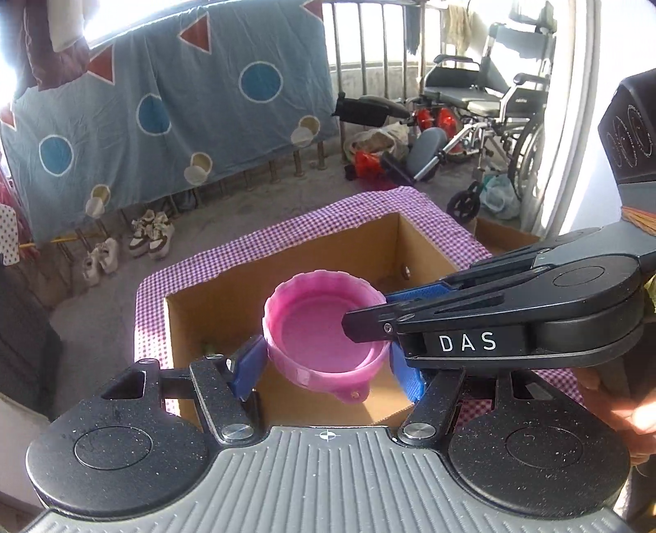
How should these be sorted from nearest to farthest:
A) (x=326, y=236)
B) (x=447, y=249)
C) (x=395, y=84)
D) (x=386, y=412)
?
(x=386, y=412)
(x=326, y=236)
(x=447, y=249)
(x=395, y=84)

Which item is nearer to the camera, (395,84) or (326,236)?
(326,236)

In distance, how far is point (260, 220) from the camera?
1.34 meters

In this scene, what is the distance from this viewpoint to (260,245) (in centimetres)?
50.8

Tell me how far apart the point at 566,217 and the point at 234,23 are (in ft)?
5.07

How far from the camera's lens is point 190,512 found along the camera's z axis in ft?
0.11

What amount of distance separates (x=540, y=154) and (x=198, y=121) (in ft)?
4.72

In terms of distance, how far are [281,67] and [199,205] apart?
796 millimetres

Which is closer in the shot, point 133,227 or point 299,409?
point 299,409

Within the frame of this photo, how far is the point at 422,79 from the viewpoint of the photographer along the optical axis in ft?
4.72

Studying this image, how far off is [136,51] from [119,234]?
915mm

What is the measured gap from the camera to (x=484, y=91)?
1211 millimetres

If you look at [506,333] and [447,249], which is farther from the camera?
[447,249]

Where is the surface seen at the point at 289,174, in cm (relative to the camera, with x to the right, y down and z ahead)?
(-21.7, -51.7, 160.4)

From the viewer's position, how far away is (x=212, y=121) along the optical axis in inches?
47.13

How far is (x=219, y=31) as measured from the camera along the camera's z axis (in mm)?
942

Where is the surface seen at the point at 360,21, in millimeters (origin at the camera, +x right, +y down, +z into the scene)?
(153, -1213, 1131)

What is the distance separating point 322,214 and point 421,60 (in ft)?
4.88

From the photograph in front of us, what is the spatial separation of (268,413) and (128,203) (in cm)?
137.8

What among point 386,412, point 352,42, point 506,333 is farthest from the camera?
point 352,42

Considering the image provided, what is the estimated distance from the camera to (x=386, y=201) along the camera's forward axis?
0.55m

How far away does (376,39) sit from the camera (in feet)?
4.11

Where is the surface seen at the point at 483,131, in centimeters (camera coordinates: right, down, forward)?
(56.0, -50.4, 93.4)
